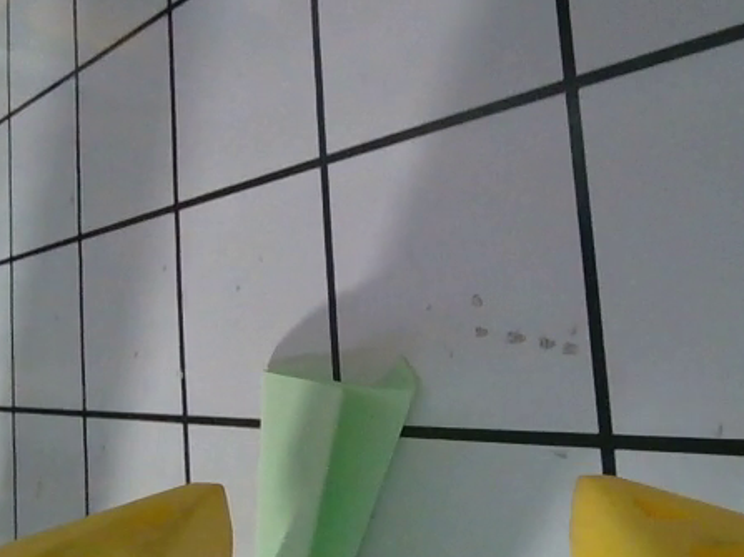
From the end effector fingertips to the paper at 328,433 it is 5.8in.
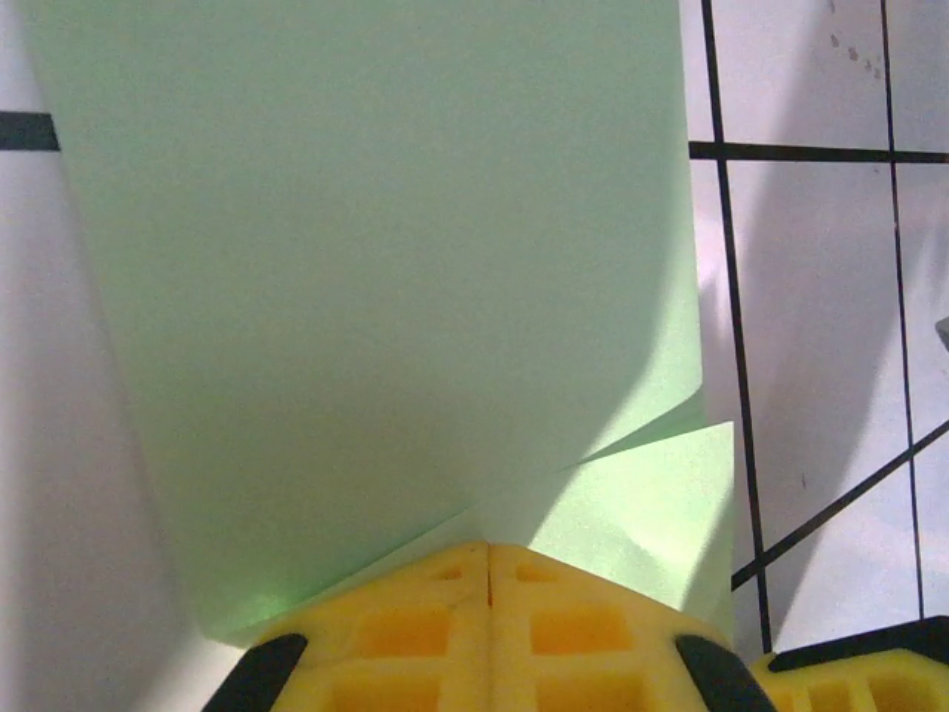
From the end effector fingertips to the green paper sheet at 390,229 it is 2.2in.
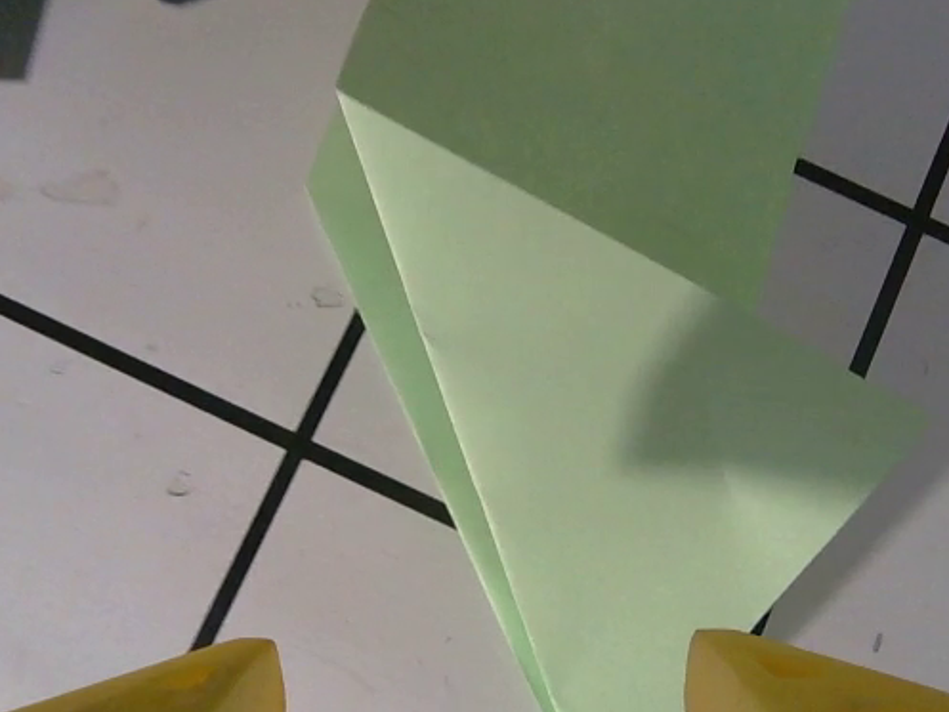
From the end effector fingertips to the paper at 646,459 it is 1.8in.
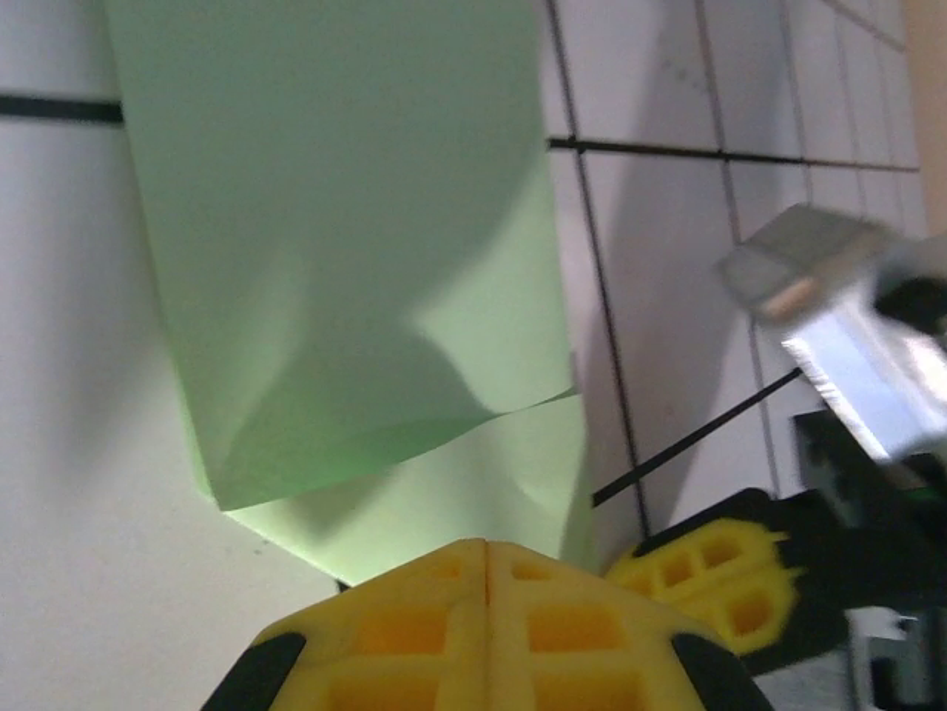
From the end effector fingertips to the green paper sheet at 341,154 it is 3.3in.
